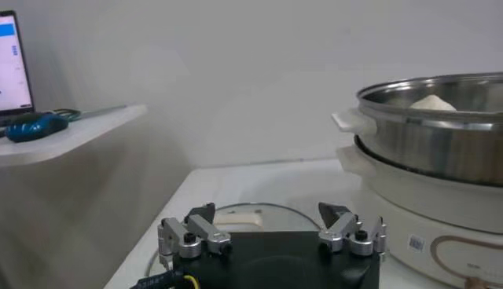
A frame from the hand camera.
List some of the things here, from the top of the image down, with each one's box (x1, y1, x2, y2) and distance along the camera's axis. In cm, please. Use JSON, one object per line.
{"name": "laptop", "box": [0, 11, 35, 126], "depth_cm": 62.2}
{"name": "stainless steel steamer pot", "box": [332, 73, 503, 186], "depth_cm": 24.7}
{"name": "blue computer mouse", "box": [5, 112, 68, 142], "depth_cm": 39.0}
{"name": "white electric cooker", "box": [337, 145, 503, 288], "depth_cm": 28.3}

